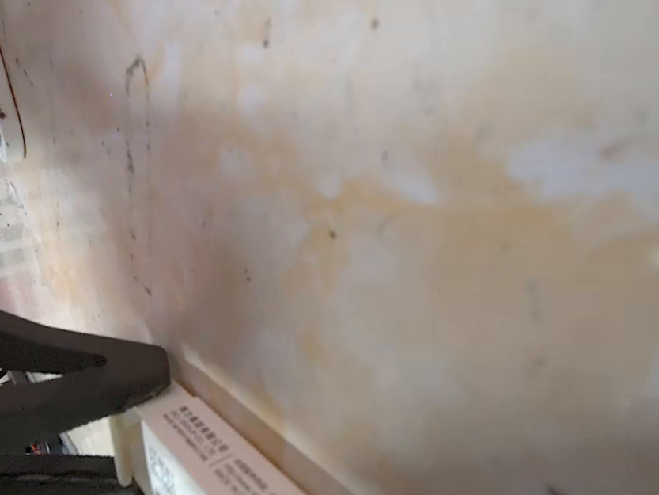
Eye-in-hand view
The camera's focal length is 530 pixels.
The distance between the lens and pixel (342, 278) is 0.074m.
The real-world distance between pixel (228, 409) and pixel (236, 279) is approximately 0.032m.
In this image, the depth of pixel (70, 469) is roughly 0.144m.
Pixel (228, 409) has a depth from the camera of 0.113m.
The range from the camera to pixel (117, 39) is 0.117m.
